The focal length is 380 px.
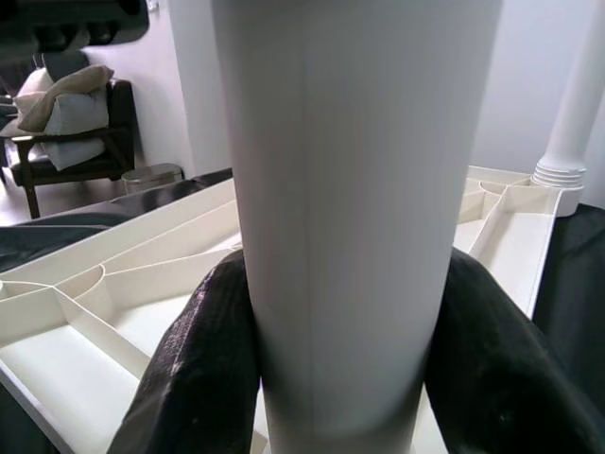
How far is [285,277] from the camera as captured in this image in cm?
5.9

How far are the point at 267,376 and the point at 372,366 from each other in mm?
21

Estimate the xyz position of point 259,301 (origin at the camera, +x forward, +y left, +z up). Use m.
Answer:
(0.065, 0.008, -0.013)

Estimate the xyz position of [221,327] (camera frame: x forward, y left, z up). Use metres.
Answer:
(0.061, 0.013, -0.017)

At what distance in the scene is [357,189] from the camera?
52 mm

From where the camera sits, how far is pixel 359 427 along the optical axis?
6.8 cm

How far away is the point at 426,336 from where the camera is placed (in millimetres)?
65

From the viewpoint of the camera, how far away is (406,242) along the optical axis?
5.5 cm

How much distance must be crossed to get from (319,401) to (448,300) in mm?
28

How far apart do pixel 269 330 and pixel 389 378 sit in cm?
2.2

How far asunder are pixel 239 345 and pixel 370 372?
0.071 feet

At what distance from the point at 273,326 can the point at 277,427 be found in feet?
0.085

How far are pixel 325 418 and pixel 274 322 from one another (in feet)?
0.067

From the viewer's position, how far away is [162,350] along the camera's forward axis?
0.196 feet

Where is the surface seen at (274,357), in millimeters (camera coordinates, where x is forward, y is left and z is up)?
(67, 5, -24)

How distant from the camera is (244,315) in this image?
2.58 inches

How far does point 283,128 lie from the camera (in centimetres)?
5.3

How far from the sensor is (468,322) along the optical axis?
61mm
